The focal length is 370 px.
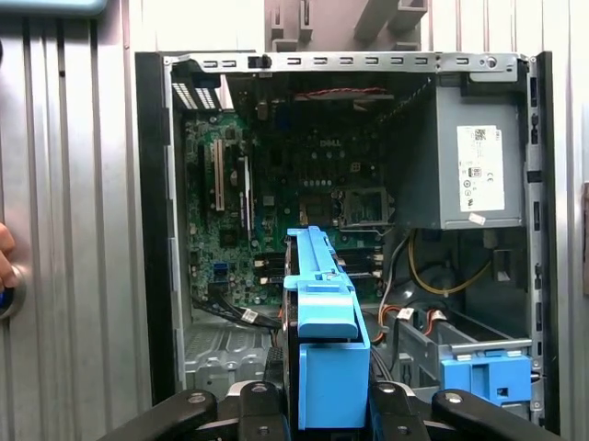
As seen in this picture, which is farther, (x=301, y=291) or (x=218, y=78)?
(x=218, y=78)

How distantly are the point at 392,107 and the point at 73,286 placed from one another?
0.45 metres

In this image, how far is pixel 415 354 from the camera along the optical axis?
0.38 meters

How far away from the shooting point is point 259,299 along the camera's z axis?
1.495ft

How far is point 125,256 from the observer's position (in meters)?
0.46

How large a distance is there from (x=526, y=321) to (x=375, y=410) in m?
0.31

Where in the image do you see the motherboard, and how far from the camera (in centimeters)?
(268, 211), 45.8 centimeters

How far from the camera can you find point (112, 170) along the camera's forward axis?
46.0 cm

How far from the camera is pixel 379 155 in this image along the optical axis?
1.528 ft

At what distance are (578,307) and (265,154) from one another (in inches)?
19.26

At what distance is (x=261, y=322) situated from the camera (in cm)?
39.1

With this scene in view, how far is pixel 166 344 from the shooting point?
0.30 m

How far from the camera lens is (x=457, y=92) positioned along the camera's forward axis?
0.33 meters

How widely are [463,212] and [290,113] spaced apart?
0.738 feet

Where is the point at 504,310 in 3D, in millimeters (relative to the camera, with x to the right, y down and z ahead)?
(222, 90, 378)

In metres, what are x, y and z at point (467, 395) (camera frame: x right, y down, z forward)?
(0.053, 0.052, 0.110)

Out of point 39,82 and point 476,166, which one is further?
point 39,82

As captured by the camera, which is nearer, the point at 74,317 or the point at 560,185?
the point at 74,317
